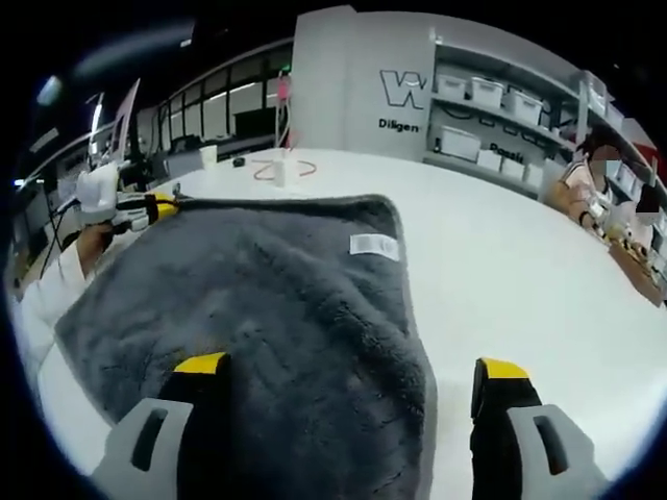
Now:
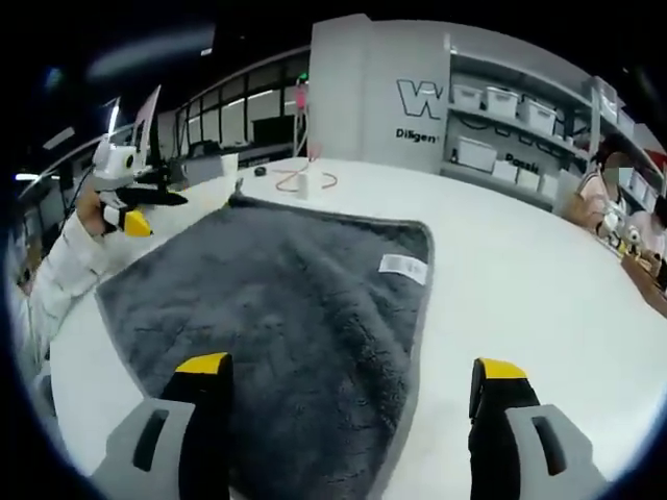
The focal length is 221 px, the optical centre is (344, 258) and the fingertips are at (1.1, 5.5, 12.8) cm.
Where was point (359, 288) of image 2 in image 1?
[336, 274]
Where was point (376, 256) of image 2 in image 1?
[343, 239]
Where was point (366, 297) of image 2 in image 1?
[347, 282]
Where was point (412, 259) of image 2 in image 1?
[381, 237]
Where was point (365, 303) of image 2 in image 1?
[348, 289]
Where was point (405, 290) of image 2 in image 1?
[383, 269]
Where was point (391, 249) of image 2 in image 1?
[356, 229]
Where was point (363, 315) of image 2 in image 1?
[350, 301]
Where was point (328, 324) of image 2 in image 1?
[313, 319]
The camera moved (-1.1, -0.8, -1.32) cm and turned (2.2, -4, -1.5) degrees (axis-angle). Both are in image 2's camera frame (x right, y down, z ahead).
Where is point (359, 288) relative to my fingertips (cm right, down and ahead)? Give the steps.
Match in image 1: (336, 274)
Lens distortion: small
Without the rotation = (336, 274) rotated by (-2.2, 4, 1.5) degrees = (351, 283)
Parallax in x = 351 − 359 = -8 px, too small to triangulate
Estimated depth ≈ 19.2 cm
Right of the camera = (x − centre x) × depth ÷ focal length = (359 − 344) × 19.2 ÷ 221 = 1.3 cm
Down from the camera = (y − centre y) × depth ÷ focal length = (288 − 258) × 19.2 ÷ 221 = 2.6 cm
From the fingertips = (right, down, depth) − fingertips = (1.3, 2.6, 19.2) − (1.1, 5.5, 12.8) = (0.2, -2.9, 6.4) cm
Is that point where the fingertips would close? no
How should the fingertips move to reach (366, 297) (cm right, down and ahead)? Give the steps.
Match in image 1: (347, 282)
Lens distortion: small
Without the rotation = (347, 282) rotated by (-2.2, 4, 1.5) degrees = (362, 291)
Parallax in y = 291 − 297 = -6 px, too small to triangulate
Estimated depth ≈ 18.2 cm
Right of the camera = (x − centre x) × depth ÷ focal length = (366 − 344) × 18.2 ÷ 221 = 1.8 cm
Down from the camera = (y − centre y) × depth ÷ focal length = (297 − 258) × 18.2 ÷ 221 = 3.2 cm
From the fingertips = (right, down, depth) − fingertips = (1.8, 3.2, 18.2) − (1.1, 5.5, 12.8) = (0.7, -2.3, 5.4) cm
Is that point where the fingertips would close? no
